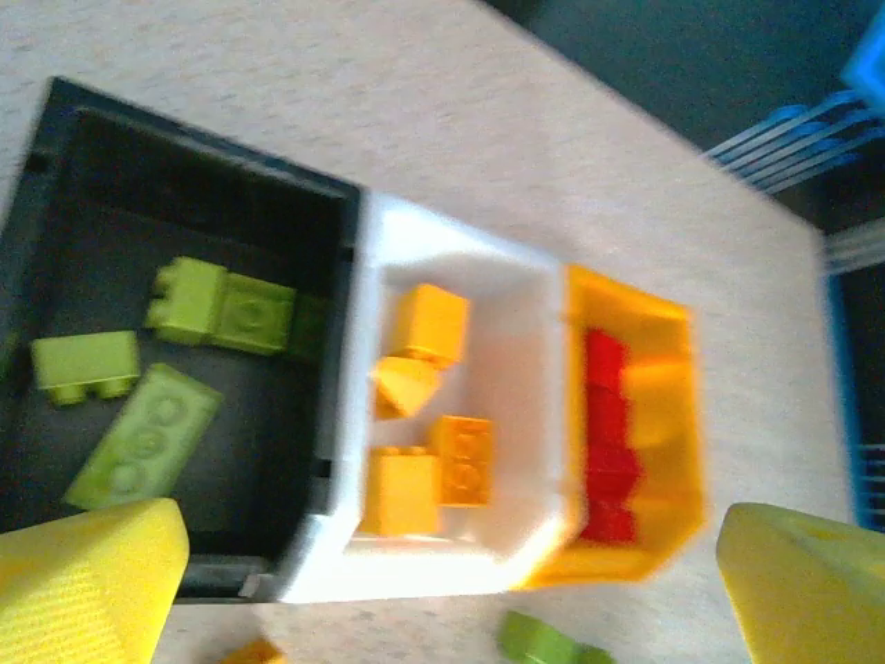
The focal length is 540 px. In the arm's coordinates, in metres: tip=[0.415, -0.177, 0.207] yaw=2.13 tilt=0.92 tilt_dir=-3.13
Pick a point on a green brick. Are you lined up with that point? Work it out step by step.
Green brick: at (256, 307)
Spot straight below the gripper: (216, 498)
Error right in the picture ≈ 0.005 m
Error up in the picture ≈ 0.089 m
Picture right, in the arm's axes = (cos(yaw), sin(yaw)) = (cos(2.13), sin(2.13)) = (-0.531, 0.848)
Picture up, in the arm's axes = (-sin(yaw), cos(yaw)) = (-0.848, -0.531)
Move = error right × picture right + error up × picture up = 0.005 × (-0.531, 0.848) + 0.089 × (-0.848, -0.531) = (-0.078, -0.043) m
Goal = tip + move = (0.415, -0.177) + (-0.078, -0.043) = (0.337, -0.220) m
Distance to move = √((-0.078)² + (-0.043)²) = 0.089 m
Lined up (within 0.02 m)? 0.089 ≥ 0.02, so no
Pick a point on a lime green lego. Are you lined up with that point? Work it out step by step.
Lime green lego: at (143, 453)
Spot straight below the gripper: (216, 498)
Error right in the picture ≈ -0.034 m
Error up in the picture ≈ 0.019 m
Picture right, in the arm's axes = (cos(yaw), sin(yaw)) = (cos(2.13), sin(2.13)) = (-0.531, 0.848)
Picture up, in the arm's axes = (-sin(yaw), cos(yaw)) = (-0.848, -0.531)
Move = error right × picture right + error up × picture up = -0.034 × (-0.531, 0.848) + 0.019 × (-0.848, -0.531) = (0.002, -0.039) m
Goal = tip + move = (0.415, -0.177) + (0.002, -0.039) = (0.417, -0.216) m
Distance to move = √(0.002² + (-0.039)²) = 0.039 m
Lined up (within 0.02 m)? 0.039 ≥ 0.02, so no
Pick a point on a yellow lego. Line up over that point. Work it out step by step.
Yellow lego: at (459, 439)
Spot straight below the gripper: (216, 498)
Error right in the picture ≈ 0.118 m
Error up in the picture ≈ 0.031 m
Picture right, in the arm's axes = (cos(yaw), sin(yaw)) = (cos(2.13), sin(2.13)) = (-0.531, 0.848)
Picture up, in the arm's axes = (-sin(yaw), cos(yaw)) = (-0.848, -0.531)
Move = error right × picture right + error up × picture up = 0.118 × (-0.531, 0.848) + 0.031 × (-0.848, -0.531) = (-0.089, 0.084) m
Goal = tip + move = (0.415, -0.177) + (-0.089, 0.084) = (0.326, -0.093) m
Distance to move = √((-0.089)² + 0.084²) = 0.122 m
Already lined up (within 0.02 m)? 0.122 ≥ 0.02, so no
